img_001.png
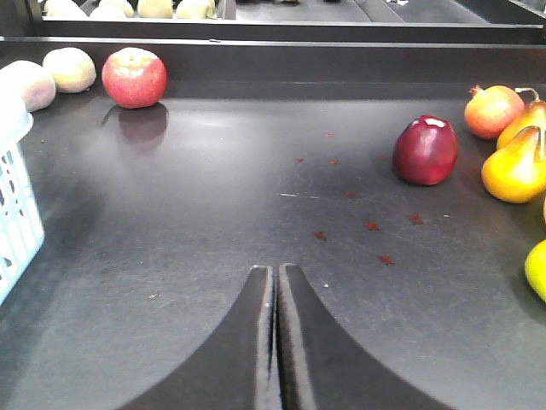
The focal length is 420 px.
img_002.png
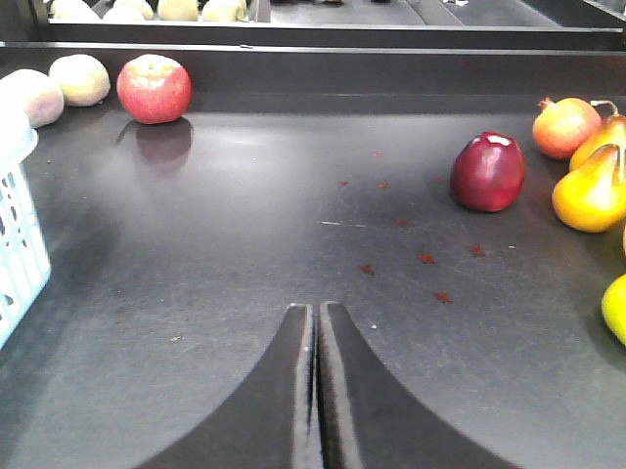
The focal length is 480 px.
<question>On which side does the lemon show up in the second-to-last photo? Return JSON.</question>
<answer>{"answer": "right"}</answer>
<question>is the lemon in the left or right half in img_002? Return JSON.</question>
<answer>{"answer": "right"}</answer>
